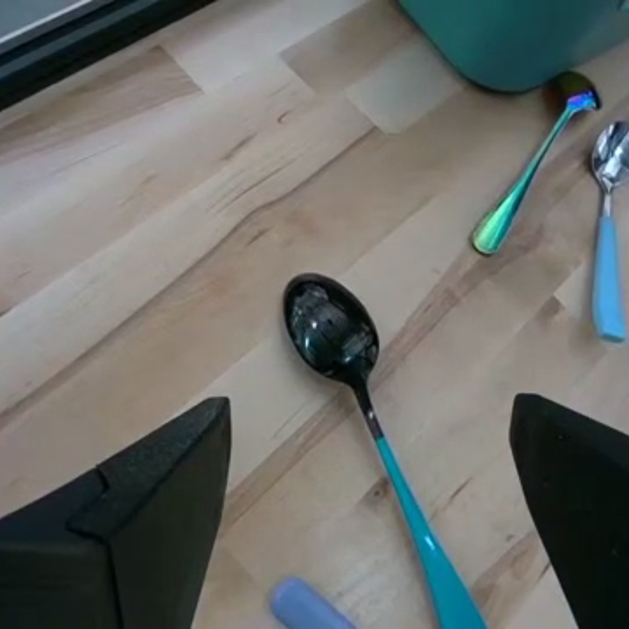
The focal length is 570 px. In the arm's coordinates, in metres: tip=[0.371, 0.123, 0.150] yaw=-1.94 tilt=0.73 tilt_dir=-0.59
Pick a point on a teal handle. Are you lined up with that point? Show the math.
Teal handle: pixel (449, 603)
Spot straight below the gripper: (275, 485)
Error right in the picture: about 0.078 m
Error up in the picture: about -0.050 m
Picture right, in the arm's axes = (cos(yaw), sin(yaw)) = (cos(-1.94), sin(-1.94)) = (-0.361, -0.933)
Picture up, in the arm's axes = (-sin(yaw), cos(yaw)) = (0.933, -0.361)
Move = error right * picture right + error up * picture up = 0.078 * (-0.361, -0.933) + (-0.050) * (0.933, -0.361) = (-0.075, -0.055) m
Target = tip + move = (0.371, 0.123) + (-0.075, -0.055) = (0.296, 0.068) m
Distance to move = sqrt((-0.075)^2 + (-0.055)^2) = 0.093 m
Lined up (within 0.02 m)? 0.093 >= 0.02, so no
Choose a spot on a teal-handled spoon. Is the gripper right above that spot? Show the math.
Teal-handled spoon: pixel (329, 325)
Spot straight below the gripper: (275, 485)
Error right in the picture: about 0.022 m
Error up in the picture: about 0.075 m
Picture right, in the arm's axes = (cos(yaw), sin(yaw)) = (cos(-1.94), sin(-1.94)) = (-0.361, -0.933)
Picture up, in the arm's axes = (-sin(yaw), cos(yaw)) = (0.933, -0.361)
Move = error right * picture right + error up * picture up = 0.022 * (-0.361, -0.933) + 0.075 * (0.933, -0.361) = (0.062, -0.048) m
Target = tip + move = (0.371, 0.123) + (0.062, -0.048) = (0.433, 0.075) m
Distance to move = sqrt(0.062^2 + (-0.048)^2) = 0.078 m
Lined up (within 0.02 m)? 0.078 >= 0.02, so no
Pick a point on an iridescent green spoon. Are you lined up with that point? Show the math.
Iridescent green spoon: pixel (573, 86)
Spot straight below the gripper: (275, 485)
Error right in the picture: about 0.191 m
Error up in the picture: about 0.259 m
Picture right, in the arm's axes = (cos(yaw), sin(yaw)) = (cos(-1.94), sin(-1.94)) = (-0.361, -0.933)
Picture up, in the arm's axes = (-sin(yaw), cos(yaw)) = (0.933, -0.361)
Move = error right * picture right + error up * picture up = 0.191 * (-0.361, -0.933) + 0.259 * (0.933, -0.361) = (0.173, -0.272) m
Target = tip + move = (0.371, 0.123) + (0.173, -0.272) = (0.544, -0.149) m
Distance to move = sqrt(0.173^2 + (-0.272)^2) = 0.322 m
Lined up (within 0.02 m)? 0.322 >= 0.02, so no
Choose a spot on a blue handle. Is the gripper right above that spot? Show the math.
Blue handle: pixel (608, 320)
Spot straight below the gripper: (275, 485)
Error right in the picture: about 0.178 m
Error up in the picture: about 0.088 m
Picture right, in the arm's axes = (cos(yaw), sin(yaw)) = (cos(-1.94), sin(-1.94)) = (-0.361, -0.933)
Picture up, in the arm's axes = (-sin(yaw), cos(yaw)) = (0.933, -0.361)
Move = error right * picture right + error up * picture up = 0.178 * (-0.361, -0.933) + 0.088 * (0.933, -0.361) = (0.018, -0.198) m
Target = tip + move = (0.371, 0.123) + (0.018, -0.198) = (0.389, -0.075) m
Distance to move = sqrt(0.018^2 + (-0.198)^2) = 0.199 m
Lined up (within 0.02 m)? 0.199 >= 0.02, so no
